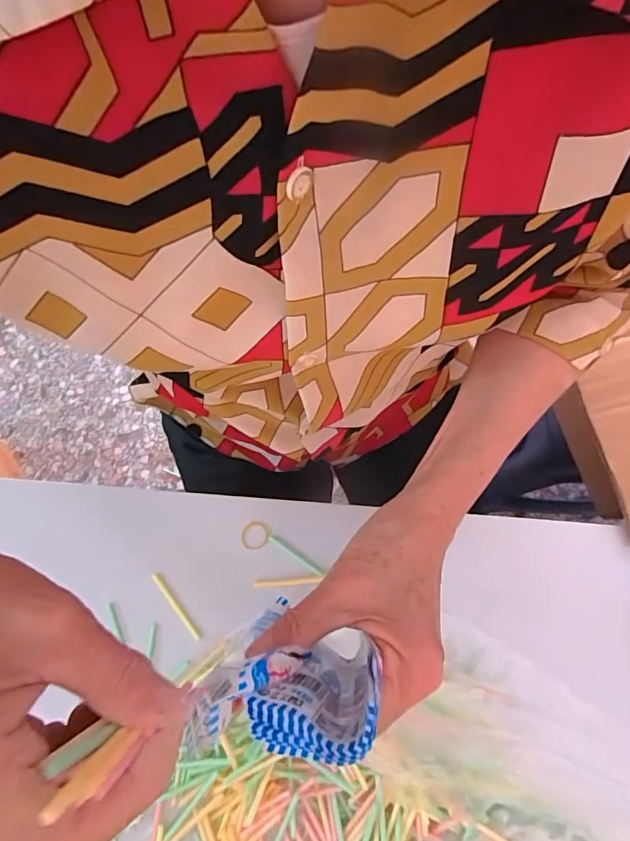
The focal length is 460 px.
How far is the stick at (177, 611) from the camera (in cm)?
35.5
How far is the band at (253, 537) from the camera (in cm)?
36.6
